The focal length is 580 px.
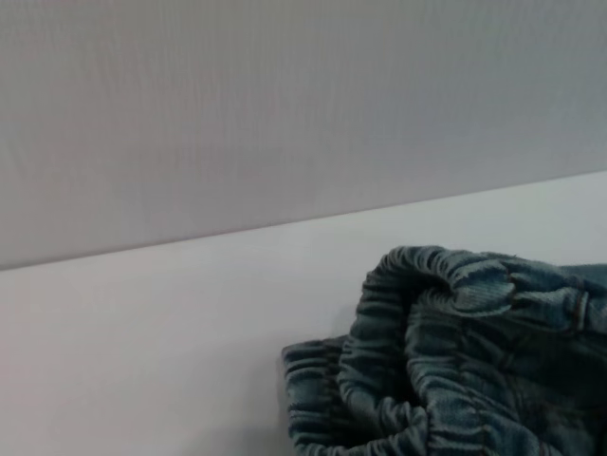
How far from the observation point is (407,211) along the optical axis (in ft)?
1.214

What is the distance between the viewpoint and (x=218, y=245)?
1.144 feet

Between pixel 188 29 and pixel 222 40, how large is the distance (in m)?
0.016

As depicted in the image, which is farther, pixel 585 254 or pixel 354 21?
pixel 585 254

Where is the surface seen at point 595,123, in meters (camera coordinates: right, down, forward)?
(0.180, -0.064, 0.353)

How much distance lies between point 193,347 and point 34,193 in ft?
0.374

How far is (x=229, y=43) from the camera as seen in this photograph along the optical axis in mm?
263

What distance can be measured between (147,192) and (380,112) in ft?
0.440

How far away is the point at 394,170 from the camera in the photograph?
0.347 m

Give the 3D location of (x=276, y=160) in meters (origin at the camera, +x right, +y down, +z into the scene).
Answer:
(-0.012, -0.039, 0.320)

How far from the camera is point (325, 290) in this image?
12.78 inches

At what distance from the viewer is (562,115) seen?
1.121ft

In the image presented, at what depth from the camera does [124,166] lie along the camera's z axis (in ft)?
0.989

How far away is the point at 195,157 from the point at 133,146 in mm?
32

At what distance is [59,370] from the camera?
284mm

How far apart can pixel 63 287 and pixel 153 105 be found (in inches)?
4.63

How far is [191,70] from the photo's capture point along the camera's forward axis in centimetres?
26.9

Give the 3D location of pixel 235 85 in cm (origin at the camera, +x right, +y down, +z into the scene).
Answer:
(-3.0, -7.0, 28.0)

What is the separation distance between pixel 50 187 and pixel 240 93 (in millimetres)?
110
